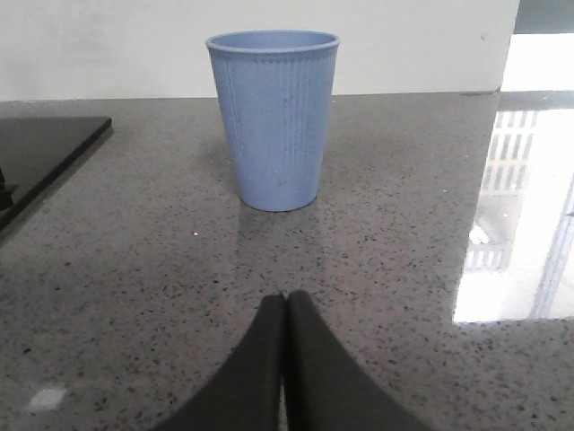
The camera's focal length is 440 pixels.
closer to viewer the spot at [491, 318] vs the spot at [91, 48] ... the spot at [491, 318]
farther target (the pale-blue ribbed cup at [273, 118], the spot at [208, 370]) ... the pale-blue ribbed cup at [273, 118]
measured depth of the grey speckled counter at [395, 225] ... 28.1 centimeters
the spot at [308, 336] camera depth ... 8.9 centimeters
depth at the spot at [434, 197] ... 31.5 centimeters
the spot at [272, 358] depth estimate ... 8.1 centimeters
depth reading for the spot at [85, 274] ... 24.1 centimeters
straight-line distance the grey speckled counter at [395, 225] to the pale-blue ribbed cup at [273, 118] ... 10.2 centimeters
